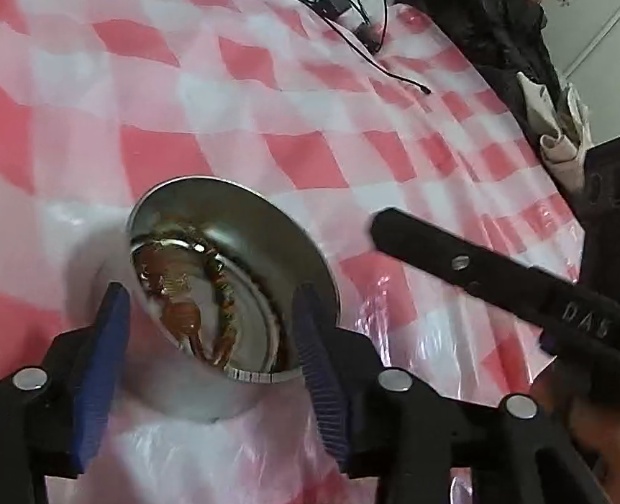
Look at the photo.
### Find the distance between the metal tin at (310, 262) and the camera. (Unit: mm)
212

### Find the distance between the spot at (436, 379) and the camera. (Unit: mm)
288

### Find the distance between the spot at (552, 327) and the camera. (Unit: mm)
134

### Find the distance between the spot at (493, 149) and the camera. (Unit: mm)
623

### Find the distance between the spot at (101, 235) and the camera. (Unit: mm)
190

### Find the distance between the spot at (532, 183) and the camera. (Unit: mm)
624

